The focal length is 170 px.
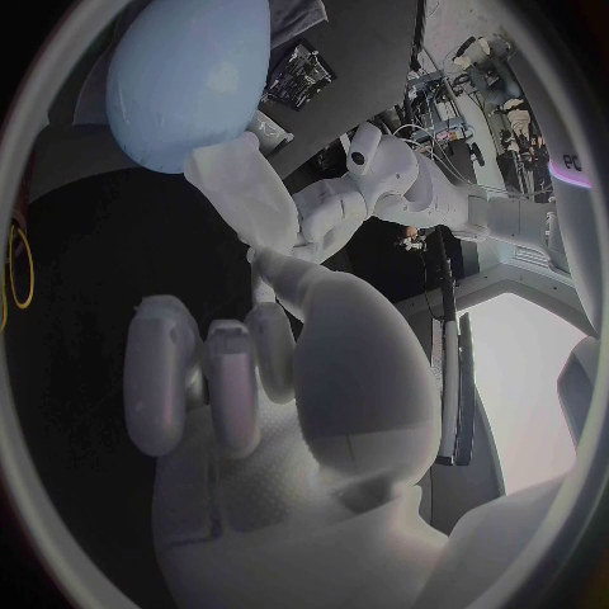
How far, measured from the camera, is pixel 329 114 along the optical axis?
420 mm

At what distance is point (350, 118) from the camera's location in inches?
18.28

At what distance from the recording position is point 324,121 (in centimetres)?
44.3

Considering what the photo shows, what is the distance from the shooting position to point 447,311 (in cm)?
45.7

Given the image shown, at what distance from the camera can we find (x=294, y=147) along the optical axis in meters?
0.534

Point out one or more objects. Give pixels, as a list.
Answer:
- mask (241, 190)
- balloon (192, 76)
